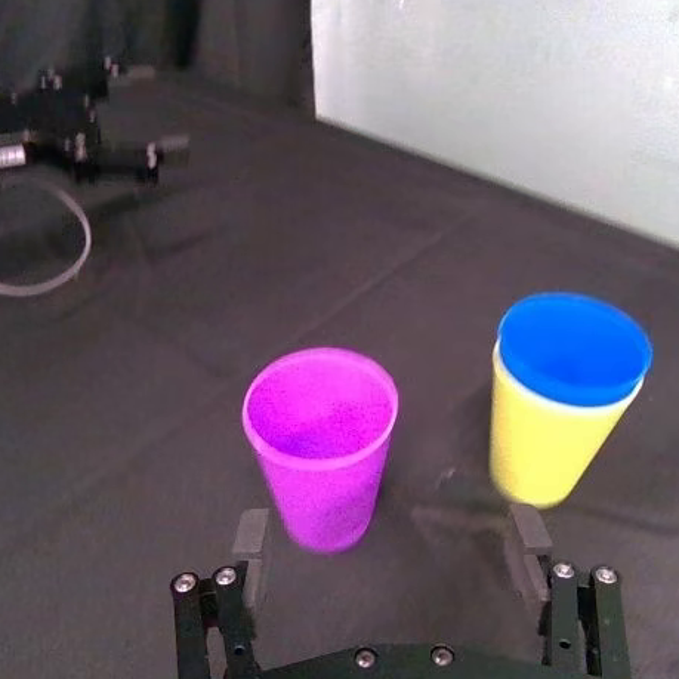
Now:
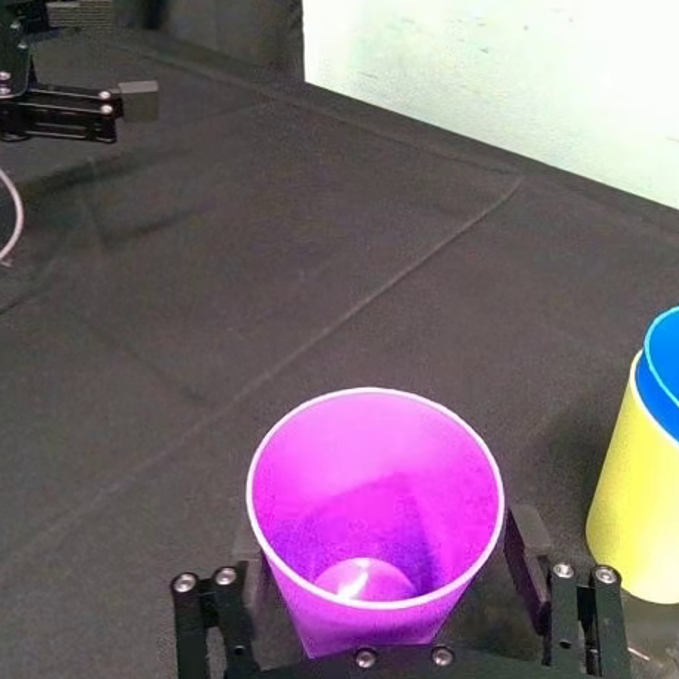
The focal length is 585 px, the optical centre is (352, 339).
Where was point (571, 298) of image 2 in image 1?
[510, 297]
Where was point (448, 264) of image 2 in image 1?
[416, 271]
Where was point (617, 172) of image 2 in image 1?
[592, 187]
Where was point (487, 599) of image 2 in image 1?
[414, 502]
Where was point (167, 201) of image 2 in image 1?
[196, 223]
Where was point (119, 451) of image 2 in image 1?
[162, 407]
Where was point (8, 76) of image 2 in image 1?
[84, 141]
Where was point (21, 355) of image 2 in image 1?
[89, 342]
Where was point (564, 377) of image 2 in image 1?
hidden
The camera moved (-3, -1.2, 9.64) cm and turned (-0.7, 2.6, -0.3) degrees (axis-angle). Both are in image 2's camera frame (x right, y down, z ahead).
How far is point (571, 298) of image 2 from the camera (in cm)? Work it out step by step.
In image 1: (510, 297)
Lens distortion: small
With the camera's turn undone = (510, 297) rotated by (0.7, -2.6, 0.3) degrees = (482, 291)
Parallax in x = 482 - 571 = -89 px
Pixels from centre = 482 - 352 = 130 px
Depth = (focal length × move right - pixels from centre × move ahead) / parallax = (585 × (-3) - 130 × 9.64) / (-89) = (-1755 - 1253.2) / (-89) = -3008.2 / (-89) = 33.8 cm
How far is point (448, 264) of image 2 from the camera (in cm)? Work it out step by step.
In image 1: (416, 271)
Lens distortion: small
With the camera's turn undone = (416, 271) rotated by (0.7, -2.6, 0.3) degrees = (390, 264)
Parallax in x = 390 - 448 = -58 px
Pixels from centre = 390 - 352 = 38 px
Depth = (focal length × move right - pixels from centre × move ahead) / parallax = (585 × (-3) - 38 × 9.64) / (-58) = (-1755 - 366.32) / (-58) = -2121.32 / (-58) = 36.6 cm
